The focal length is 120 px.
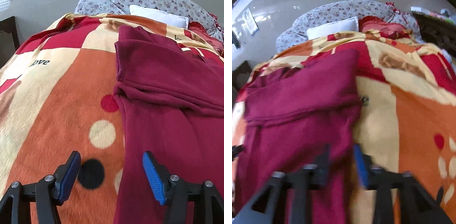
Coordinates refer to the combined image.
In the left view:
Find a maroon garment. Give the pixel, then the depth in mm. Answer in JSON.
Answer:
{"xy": [183, 126], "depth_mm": 140}

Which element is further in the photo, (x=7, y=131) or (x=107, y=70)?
(x=107, y=70)

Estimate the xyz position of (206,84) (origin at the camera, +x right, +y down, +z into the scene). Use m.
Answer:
(0.175, -0.055, 0.180)

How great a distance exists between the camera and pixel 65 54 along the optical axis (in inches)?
8.78

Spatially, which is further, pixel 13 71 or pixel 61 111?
pixel 13 71

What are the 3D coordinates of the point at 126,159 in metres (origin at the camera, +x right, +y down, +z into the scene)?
(0.015, 0.049, 0.121)

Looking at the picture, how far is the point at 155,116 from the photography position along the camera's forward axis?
153mm

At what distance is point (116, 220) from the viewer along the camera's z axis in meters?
0.081

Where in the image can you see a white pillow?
(156, 17)

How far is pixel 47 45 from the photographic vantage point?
0.253m

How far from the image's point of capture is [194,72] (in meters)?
0.189

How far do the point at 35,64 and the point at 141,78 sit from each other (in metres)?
0.208

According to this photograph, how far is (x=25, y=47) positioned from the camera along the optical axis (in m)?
0.276

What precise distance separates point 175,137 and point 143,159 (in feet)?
0.174

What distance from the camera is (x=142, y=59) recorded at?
17.5 cm

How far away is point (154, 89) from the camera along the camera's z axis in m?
0.162

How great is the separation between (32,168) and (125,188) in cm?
10.0

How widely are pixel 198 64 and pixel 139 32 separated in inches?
5.39

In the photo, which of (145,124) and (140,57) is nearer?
(145,124)
